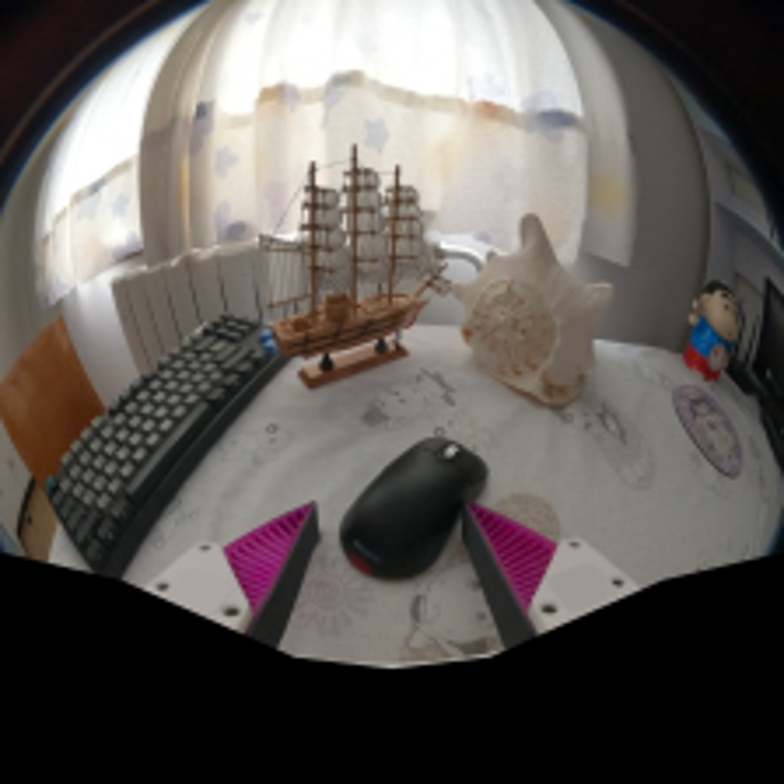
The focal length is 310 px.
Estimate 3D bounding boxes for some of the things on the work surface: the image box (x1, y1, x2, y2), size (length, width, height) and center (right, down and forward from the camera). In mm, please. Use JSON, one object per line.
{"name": "black computer mouse", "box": [340, 438, 486, 578], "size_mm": [110, 61, 31], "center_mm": [17, 77, 196]}

